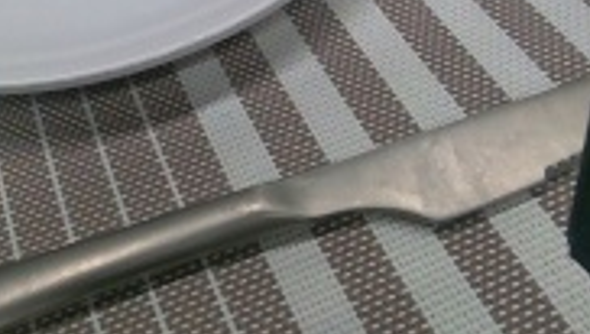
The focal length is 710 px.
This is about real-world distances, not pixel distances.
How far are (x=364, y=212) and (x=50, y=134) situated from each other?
0.257 ft

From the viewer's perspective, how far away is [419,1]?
19.0 cm

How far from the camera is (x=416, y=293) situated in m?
0.147

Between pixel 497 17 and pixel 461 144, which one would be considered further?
pixel 497 17

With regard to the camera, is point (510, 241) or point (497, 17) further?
point (497, 17)

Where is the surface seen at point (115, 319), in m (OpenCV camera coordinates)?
(-0.037, 0.031, 0.144)

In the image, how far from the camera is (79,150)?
6.58 inches

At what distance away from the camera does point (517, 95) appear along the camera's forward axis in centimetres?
17.3

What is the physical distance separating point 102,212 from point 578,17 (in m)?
0.127

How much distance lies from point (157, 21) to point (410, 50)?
0.065m

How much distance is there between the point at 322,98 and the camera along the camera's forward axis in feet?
0.569

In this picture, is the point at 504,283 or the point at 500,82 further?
the point at 500,82

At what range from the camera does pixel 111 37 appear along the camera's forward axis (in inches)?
6.98

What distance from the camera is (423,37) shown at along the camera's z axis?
0.601 feet

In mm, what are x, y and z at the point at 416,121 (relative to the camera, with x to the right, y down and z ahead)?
(27, -11, 169)

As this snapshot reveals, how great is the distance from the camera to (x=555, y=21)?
184mm

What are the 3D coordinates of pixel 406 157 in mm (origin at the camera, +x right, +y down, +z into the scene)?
(24, -3, 161)

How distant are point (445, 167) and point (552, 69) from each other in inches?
1.58

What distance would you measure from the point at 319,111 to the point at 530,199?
0.049 metres

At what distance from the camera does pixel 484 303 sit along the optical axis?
0.477ft

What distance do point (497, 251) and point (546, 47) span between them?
0.058m
